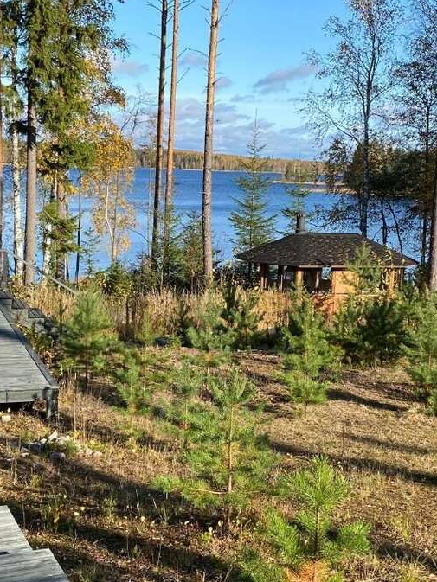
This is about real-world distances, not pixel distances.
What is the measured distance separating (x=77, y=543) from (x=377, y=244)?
1852 centimetres

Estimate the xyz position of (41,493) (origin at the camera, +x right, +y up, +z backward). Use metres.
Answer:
(-1.59, -1.82, -6.23)

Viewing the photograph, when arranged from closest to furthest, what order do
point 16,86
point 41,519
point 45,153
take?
1. point 41,519
2. point 16,86
3. point 45,153

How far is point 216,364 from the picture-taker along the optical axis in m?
10.2

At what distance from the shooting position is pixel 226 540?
5.37 meters

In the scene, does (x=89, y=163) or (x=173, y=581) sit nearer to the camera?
(x=173, y=581)

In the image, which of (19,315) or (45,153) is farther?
(45,153)

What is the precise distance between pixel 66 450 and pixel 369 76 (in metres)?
26.7

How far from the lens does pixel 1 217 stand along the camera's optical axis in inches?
657

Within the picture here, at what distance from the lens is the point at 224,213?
7553 centimetres

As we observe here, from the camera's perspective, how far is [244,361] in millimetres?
12360

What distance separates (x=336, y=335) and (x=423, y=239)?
21.5 m

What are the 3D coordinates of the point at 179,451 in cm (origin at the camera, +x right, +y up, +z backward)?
(-42, -173, -749)

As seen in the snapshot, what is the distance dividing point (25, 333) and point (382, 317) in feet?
19.0

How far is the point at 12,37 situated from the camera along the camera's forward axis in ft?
61.4

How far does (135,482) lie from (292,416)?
3245 mm

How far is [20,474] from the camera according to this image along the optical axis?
6755 millimetres

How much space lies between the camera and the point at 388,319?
36.7ft

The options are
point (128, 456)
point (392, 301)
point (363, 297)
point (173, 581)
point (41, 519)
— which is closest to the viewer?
point (173, 581)

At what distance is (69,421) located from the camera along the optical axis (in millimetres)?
8840

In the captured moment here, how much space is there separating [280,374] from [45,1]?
14.1 metres

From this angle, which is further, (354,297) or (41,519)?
(354,297)

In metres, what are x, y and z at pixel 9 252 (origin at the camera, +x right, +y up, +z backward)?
(-4.07, 0.74, -13.46)
